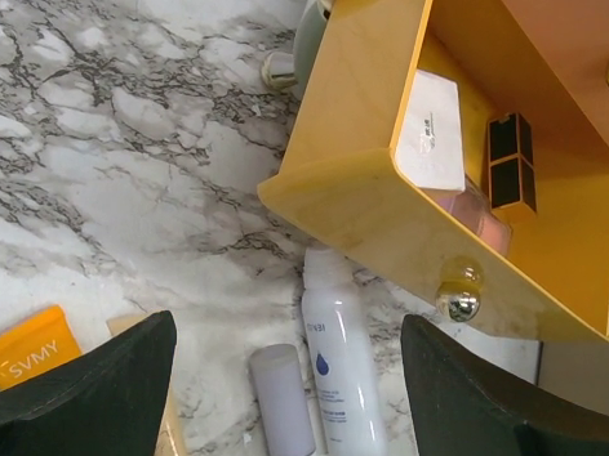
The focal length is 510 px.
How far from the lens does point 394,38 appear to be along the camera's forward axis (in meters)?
0.21

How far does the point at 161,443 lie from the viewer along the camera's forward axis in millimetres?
273

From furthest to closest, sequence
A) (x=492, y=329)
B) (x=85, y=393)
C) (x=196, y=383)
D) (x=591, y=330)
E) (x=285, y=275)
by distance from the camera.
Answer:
(x=285, y=275), (x=492, y=329), (x=196, y=383), (x=591, y=330), (x=85, y=393)

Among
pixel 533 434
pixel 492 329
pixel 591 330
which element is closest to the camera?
pixel 533 434

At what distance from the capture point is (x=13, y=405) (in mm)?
80

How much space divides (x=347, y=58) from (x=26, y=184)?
0.17m

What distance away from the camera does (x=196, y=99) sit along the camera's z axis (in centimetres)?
33.0

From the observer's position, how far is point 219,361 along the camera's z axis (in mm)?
320

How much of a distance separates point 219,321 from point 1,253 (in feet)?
0.42

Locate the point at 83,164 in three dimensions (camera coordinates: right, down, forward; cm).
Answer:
(-12.1, -3.5, 27.9)

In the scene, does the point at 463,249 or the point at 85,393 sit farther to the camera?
the point at 463,249

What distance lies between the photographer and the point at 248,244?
34.4 cm

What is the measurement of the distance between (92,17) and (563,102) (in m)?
0.28

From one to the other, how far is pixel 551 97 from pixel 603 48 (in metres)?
0.08

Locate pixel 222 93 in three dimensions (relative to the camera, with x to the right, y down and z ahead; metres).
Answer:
(-0.054, -0.089, 0.343)

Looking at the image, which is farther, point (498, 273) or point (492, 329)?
point (492, 329)

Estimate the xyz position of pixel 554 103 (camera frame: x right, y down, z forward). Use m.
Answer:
(0.159, -0.079, 0.325)

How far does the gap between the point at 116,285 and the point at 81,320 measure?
0.087 ft

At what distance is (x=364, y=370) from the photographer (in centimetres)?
34.5

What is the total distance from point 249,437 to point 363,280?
15.4 cm

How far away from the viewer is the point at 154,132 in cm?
30.9

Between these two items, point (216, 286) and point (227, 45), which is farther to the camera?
point (227, 45)

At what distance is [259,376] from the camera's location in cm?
31.5
